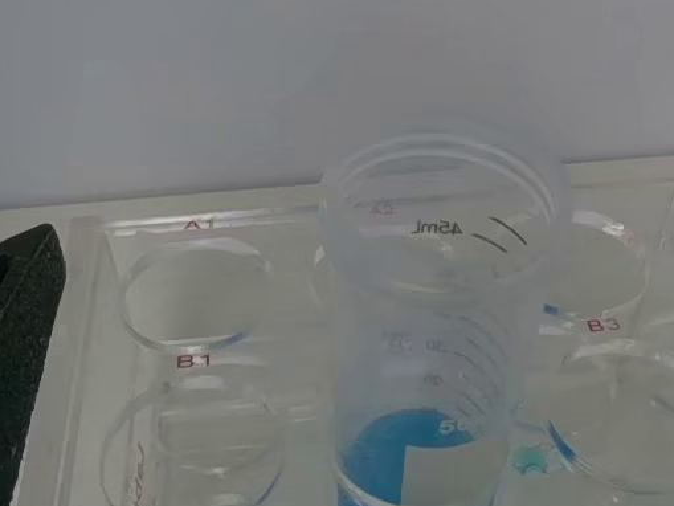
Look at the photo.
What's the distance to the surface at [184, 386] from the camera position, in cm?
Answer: 22.4
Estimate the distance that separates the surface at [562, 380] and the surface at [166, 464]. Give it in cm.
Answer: 10.7
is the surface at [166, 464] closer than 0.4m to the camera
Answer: Yes.
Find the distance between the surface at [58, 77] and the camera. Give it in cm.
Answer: 26.3
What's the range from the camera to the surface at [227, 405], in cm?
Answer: 21.8
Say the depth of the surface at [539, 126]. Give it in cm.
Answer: 29.0
